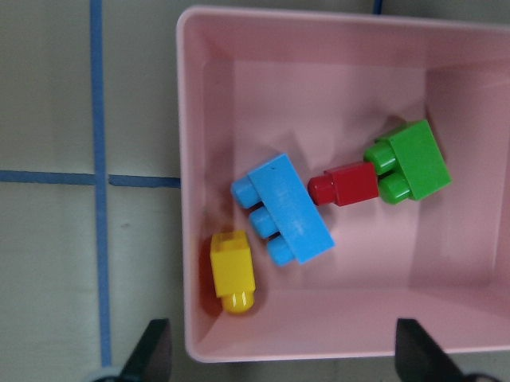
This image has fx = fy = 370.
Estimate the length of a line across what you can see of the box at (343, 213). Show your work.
Physical size ~ 23.8 cm
Opposite edges: (343, 16), (343, 356)
Size in the image = 356 - 16 = 340 px
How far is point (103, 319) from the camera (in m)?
0.355
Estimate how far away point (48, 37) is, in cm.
31.2
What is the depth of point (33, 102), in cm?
31.9
